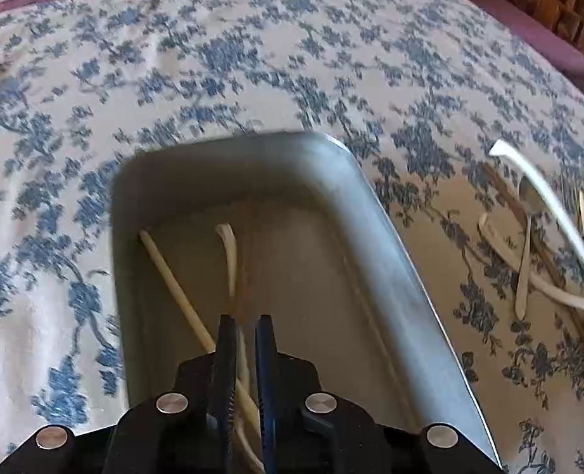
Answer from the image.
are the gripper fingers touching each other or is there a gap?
Small gap between them
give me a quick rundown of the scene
A grey rectangular tray sits on a blue and white floral cloth, with a thin pale stick and a slim white item inside it. More white and brown utensils lie on the cloth to the right. Black gripper fingers show at the bottom edge.
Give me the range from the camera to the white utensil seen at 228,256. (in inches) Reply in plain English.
Around 8.3 inches.
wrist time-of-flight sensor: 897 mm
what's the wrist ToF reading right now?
897 mm
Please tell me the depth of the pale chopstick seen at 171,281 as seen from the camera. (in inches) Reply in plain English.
Roughly 7.5 inches from the viewpoint.
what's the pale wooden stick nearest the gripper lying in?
The grey tray
